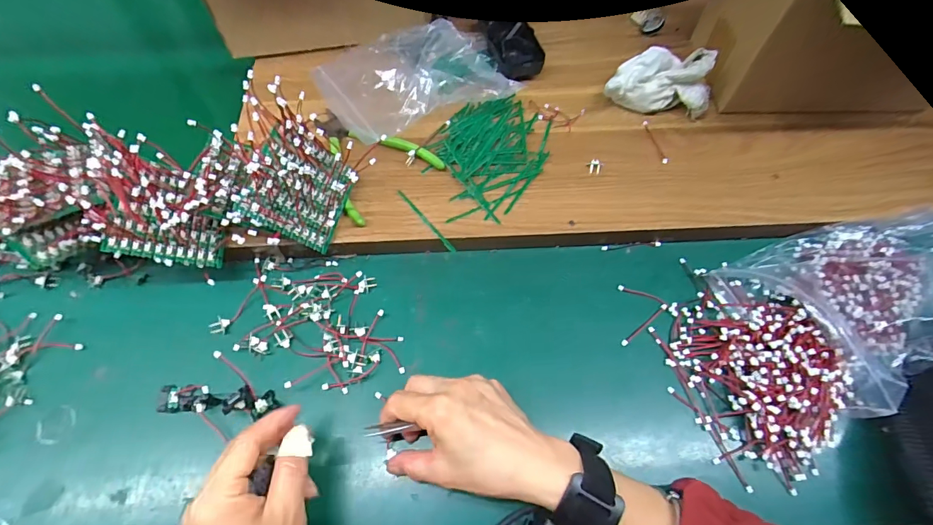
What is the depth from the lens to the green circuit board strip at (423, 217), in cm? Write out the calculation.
Opposite edges: (399, 190), (454, 252)
True size across the line of sight ≈ 7.7 cm
Size in pixels = √((454 − 399)² + (252 − 190)²) = 83 px
Focal length ≈ 440 px
Depth = focal length × true size / size in pixels = 440 × 7.7 / 83 = 40.8 cm
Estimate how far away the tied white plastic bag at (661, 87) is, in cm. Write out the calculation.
Opposite edges: (604, 86), (710, 97)
True size across the line of sight ≈ 11.2 cm
Size in pixels = √((710 − 604)² + (97 − 86)²) = 107 px
Depth = focal length × true size / size in pixels = 440 × 11.2 / 107 = 46.1 cm
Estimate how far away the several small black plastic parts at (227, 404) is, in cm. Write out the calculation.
Opposite edges: (161, 397), (283, 405)
True size across the line of sight ≈ 9.8 cm
Size in pixels = √((283 − 161)² + (405 − 397)²) = 122 px
Depth = focal length × true size / size in pixels = 440 × 9.8 / 122 = 35.3 cm
